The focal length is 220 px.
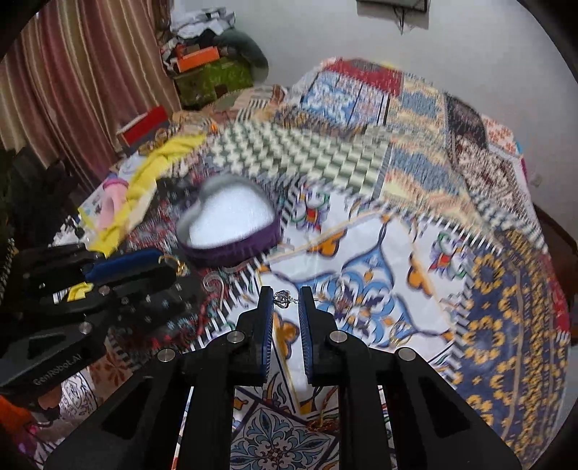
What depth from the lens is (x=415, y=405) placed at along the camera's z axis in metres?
0.04

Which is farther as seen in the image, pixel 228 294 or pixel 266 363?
pixel 228 294

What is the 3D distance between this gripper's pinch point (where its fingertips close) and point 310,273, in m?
0.07

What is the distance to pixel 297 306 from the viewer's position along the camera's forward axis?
7.17 inches

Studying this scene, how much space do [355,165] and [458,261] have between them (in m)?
0.16

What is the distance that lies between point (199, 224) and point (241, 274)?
0.222 feet

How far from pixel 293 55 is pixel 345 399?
1720 mm

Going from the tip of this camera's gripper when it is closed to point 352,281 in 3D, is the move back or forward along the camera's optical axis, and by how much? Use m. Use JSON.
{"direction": "forward", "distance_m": 0.057}

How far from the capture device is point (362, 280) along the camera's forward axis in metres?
0.18

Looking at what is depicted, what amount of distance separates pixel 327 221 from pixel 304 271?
0.05 metres

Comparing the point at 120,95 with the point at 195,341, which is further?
the point at 120,95

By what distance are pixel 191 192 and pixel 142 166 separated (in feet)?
0.97

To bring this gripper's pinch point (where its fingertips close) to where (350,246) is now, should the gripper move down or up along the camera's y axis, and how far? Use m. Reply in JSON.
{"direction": "up", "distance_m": 0.030}

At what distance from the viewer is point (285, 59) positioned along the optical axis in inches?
47.43

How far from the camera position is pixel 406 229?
0.603 ft

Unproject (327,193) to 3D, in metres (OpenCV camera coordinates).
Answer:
(0.046, -0.045, 0.217)

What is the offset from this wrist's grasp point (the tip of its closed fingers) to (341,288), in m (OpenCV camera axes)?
(0.051, 0.007, 0.058)

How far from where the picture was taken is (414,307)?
162 mm

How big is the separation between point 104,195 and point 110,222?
0.313ft

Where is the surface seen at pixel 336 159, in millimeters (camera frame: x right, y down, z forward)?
(65, -93, 246)

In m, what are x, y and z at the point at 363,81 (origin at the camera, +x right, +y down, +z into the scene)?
(0.232, -0.446, 0.488)

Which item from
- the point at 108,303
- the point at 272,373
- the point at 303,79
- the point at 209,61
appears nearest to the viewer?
the point at 108,303

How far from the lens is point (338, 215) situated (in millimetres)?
204

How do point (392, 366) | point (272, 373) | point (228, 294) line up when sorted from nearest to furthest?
point (392, 366) → point (272, 373) → point (228, 294)

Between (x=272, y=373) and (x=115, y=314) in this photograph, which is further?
(x=272, y=373)

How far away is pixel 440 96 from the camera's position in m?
0.43

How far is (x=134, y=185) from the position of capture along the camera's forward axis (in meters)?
0.43
